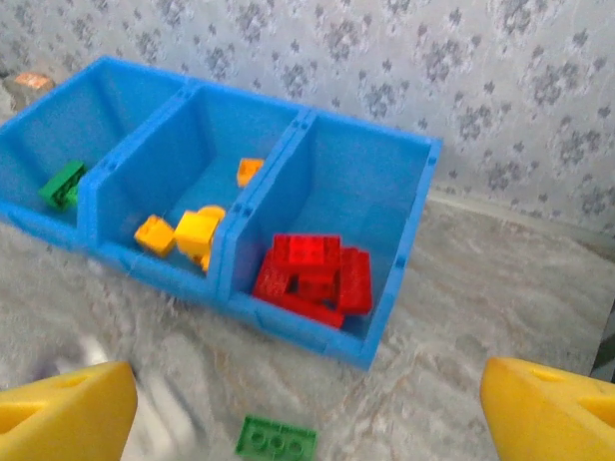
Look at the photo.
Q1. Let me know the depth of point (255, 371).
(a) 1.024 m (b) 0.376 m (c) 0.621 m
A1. b

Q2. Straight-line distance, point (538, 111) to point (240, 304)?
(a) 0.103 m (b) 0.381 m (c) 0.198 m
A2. b

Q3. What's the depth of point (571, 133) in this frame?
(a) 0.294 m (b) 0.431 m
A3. b

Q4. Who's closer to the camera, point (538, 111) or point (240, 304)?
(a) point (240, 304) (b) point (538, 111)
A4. a

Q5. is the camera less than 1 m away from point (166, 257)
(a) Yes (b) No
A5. a

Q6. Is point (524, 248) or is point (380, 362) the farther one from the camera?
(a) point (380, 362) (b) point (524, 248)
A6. b

